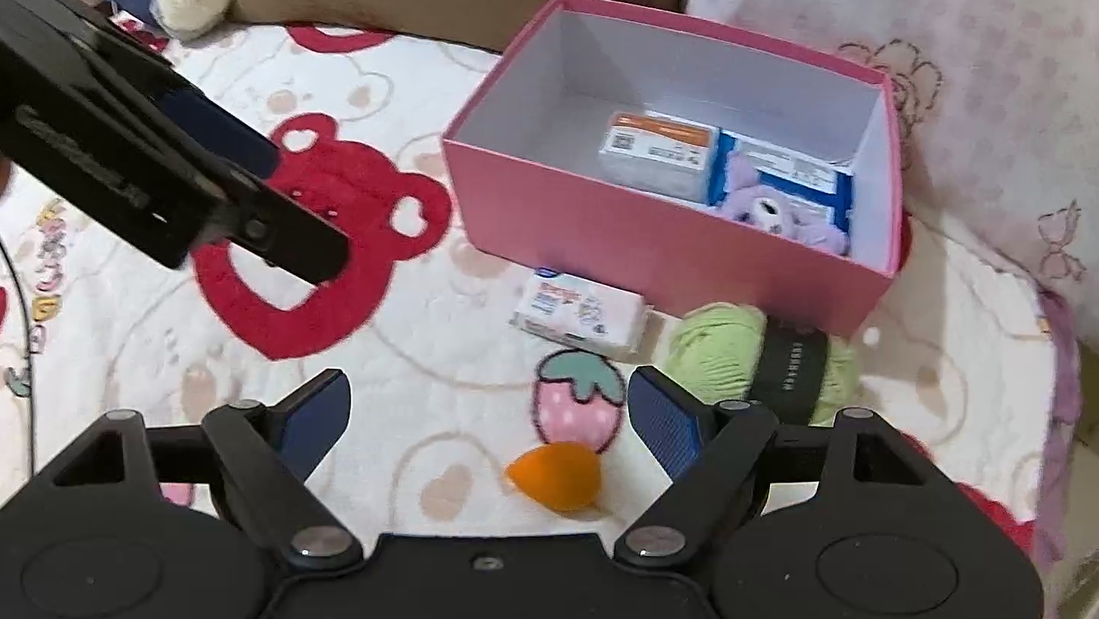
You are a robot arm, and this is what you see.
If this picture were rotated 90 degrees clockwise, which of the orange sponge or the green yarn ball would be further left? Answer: the orange sponge
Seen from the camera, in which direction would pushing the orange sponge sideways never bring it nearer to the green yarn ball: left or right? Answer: left
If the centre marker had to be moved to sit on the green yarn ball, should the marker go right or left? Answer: right
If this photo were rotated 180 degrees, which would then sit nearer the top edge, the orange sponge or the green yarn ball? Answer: the orange sponge
